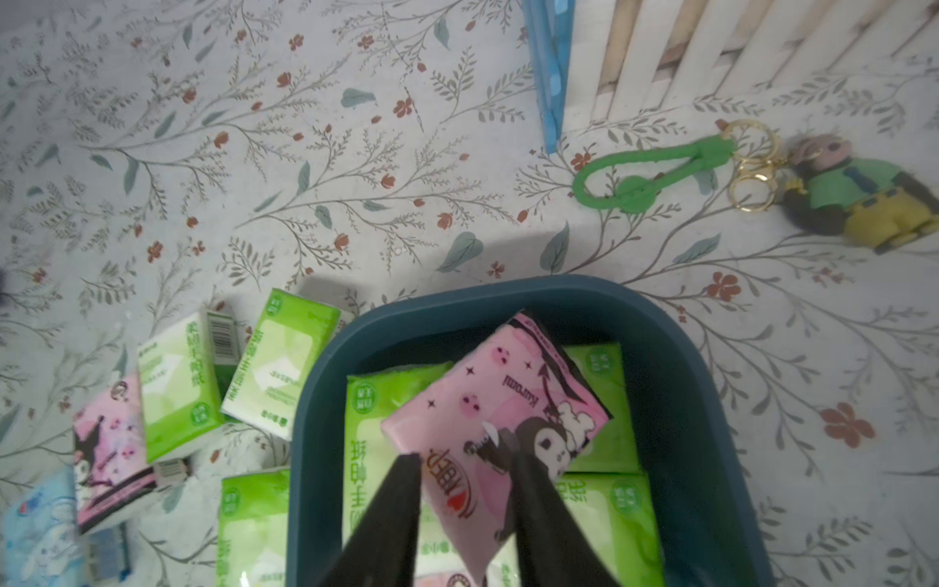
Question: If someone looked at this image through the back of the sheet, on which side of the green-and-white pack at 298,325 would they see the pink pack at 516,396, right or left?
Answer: left

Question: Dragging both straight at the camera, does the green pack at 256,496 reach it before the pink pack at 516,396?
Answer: no

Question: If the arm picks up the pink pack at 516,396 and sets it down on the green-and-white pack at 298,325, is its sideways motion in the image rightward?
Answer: no

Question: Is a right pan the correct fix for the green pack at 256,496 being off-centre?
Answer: no

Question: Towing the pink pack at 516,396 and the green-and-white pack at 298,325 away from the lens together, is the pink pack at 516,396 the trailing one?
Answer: yes

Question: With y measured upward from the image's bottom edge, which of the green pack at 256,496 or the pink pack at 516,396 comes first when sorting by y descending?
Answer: the pink pack

